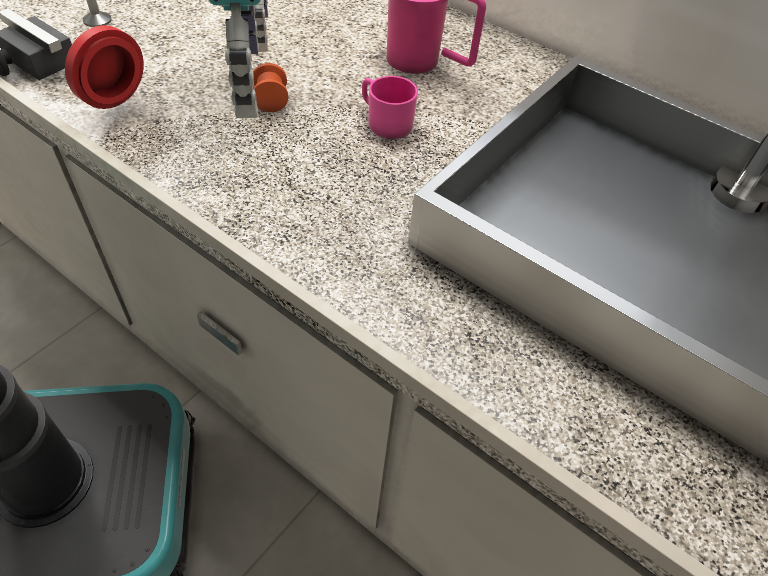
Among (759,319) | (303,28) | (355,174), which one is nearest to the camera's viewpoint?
(759,319)

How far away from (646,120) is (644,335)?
0.54m

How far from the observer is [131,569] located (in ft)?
4.18

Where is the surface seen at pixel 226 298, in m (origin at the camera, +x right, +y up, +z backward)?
(-0.300, -0.020, -1.217)

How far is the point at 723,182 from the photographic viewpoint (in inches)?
44.08

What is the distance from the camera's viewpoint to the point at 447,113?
1.27 m

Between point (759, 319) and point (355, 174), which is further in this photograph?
point (355, 174)

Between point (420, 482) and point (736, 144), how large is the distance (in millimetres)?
812

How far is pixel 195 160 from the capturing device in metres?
1.14

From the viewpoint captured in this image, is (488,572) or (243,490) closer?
(488,572)

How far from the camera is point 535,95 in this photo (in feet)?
3.71

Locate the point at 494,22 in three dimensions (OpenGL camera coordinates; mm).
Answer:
(257, 618, -1489)

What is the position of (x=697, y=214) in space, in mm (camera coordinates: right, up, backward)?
(540, 127, -1101)

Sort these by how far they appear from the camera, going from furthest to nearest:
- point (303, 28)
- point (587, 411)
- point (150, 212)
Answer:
point (303, 28), point (150, 212), point (587, 411)

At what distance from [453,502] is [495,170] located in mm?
589

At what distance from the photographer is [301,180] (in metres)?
1.12

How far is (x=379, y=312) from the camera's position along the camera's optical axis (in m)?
0.95

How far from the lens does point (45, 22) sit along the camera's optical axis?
139.2 cm

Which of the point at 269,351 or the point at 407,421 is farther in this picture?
the point at 269,351

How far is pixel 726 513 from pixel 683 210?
20.85 inches

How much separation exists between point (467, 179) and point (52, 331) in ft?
4.72

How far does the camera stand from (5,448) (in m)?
1.13

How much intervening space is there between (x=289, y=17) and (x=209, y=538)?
49.11 inches
